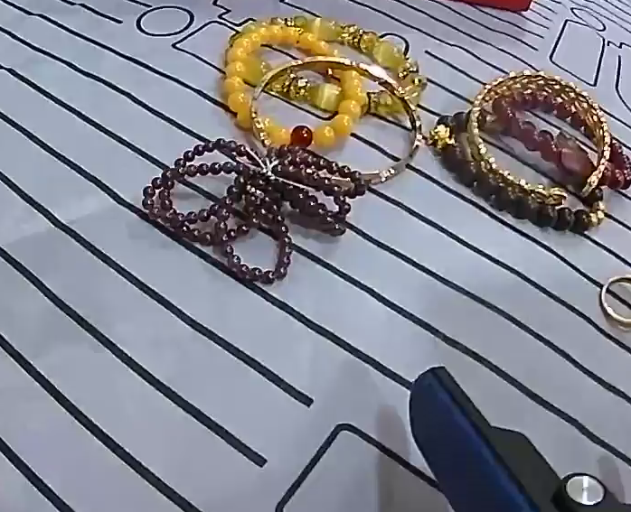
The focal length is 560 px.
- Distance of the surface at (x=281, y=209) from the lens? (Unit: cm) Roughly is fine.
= 17
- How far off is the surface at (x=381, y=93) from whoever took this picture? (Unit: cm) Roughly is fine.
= 20
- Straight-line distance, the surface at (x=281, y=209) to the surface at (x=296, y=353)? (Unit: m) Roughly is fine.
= 0.05
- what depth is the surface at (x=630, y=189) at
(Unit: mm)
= 208
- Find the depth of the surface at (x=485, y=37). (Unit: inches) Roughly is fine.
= 10
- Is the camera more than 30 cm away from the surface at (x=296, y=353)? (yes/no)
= no
